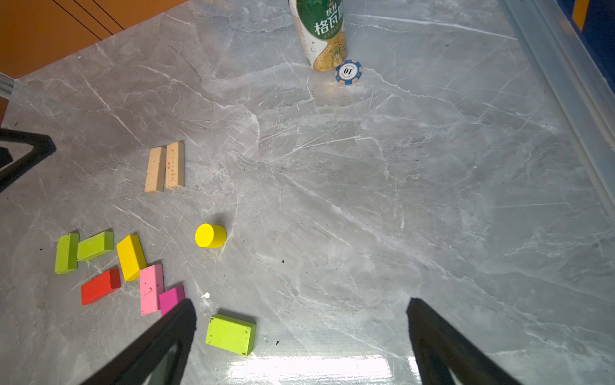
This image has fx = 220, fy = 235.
- What's the straight distance from the point at (482, 88) over to the point at (145, 347) (m)?
- 0.386m
- Distance from camera to the point at (240, 118): does it exceed 0.5m?
- no
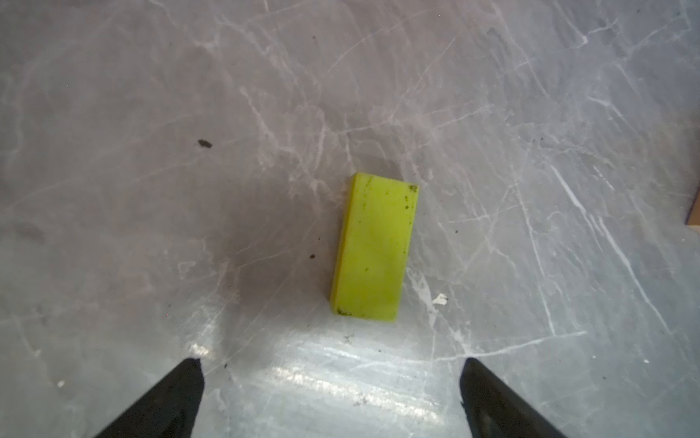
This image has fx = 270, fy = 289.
- What's the straight distance from the point at (270, 348) over to the point at (466, 138) (m)?
- 0.141m
- Distance from camera to the point at (490, 6): does it exceed 0.07m?
- yes
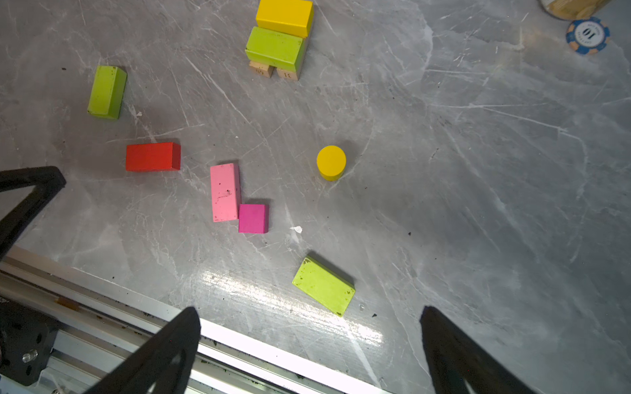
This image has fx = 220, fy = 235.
- What's the straight distance from the point at (192, 230) over to the point at (128, 105) (m)?
- 0.181m
- Distance from camera to the point at (396, 187): does it exceed 0.17m?
- yes
